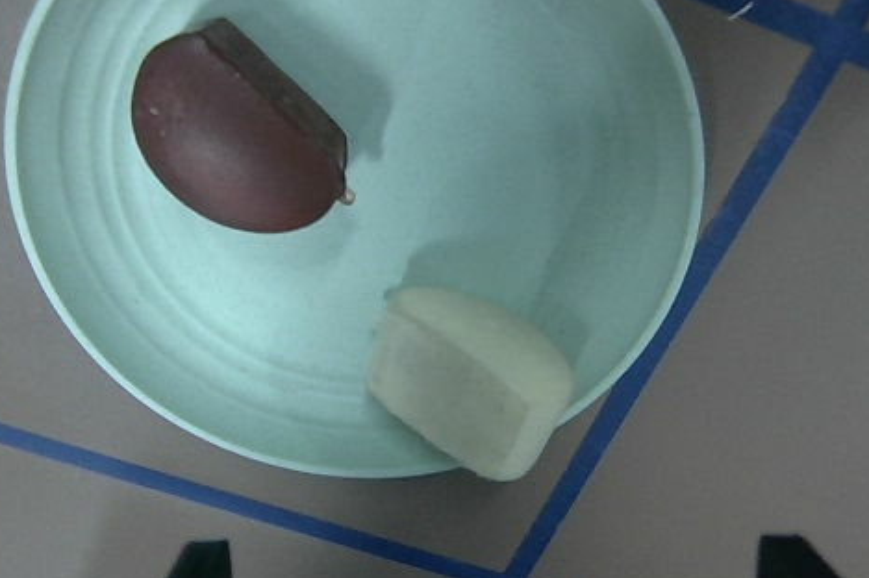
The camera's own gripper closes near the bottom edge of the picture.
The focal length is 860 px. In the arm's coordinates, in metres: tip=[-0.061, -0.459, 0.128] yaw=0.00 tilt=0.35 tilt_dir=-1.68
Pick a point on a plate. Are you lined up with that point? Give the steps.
Plate: pixel (497, 67)
Going straight down, the gripper lands at: (475, 251)
Gap right in the picture ≈ 0.005 m
Gap up in the picture ≈ 0.060 m
Picture right, in the arm's axes = (cos(yaw), sin(yaw)) = (cos(0.00), sin(0.00)) = (1.000, 0.000)
Picture up, in the arm's axes = (-sin(yaw), cos(yaw)) = (0.000, 1.000)
Move = gap right × picture right + gap up × picture up = 0.005 × (1.000, 0.000) + 0.060 × (0.000, 1.000) = (0.005, 0.060) m
Goal = tip + move = (-0.061, -0.459) + (0.005, 0.060) = (-0.056, -0.399) m
Distance to move = √(0.005² + 0.060²) = 0.060 m
Lined up (within 0.02 m)? 0.060 ≥ 0.02, so no
